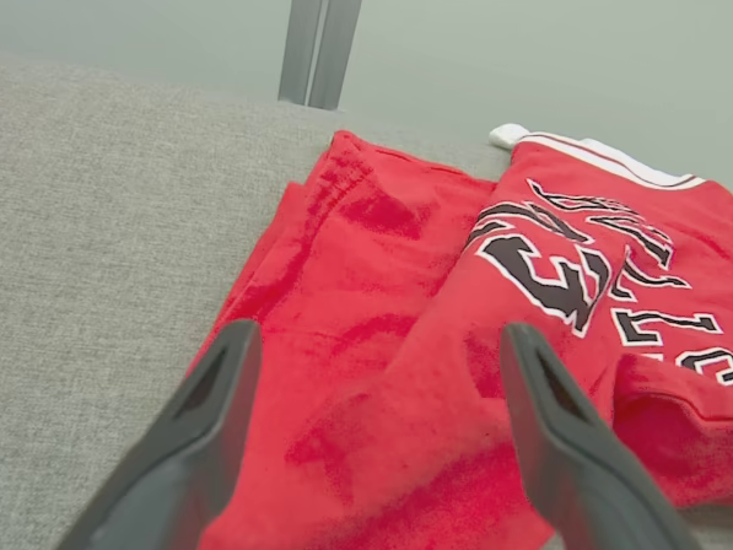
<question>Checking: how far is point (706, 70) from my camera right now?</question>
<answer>Its depth is about 79.5 centimetres.</answer>
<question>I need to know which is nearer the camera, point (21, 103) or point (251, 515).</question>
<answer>Point (251, 515) sits closer.</answer>
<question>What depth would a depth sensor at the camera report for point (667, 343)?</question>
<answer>Point (667, 343) sits about 26.4 centimetres away.</answer>
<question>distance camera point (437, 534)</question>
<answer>Somewhere near 16.7 centimetres.</answer>
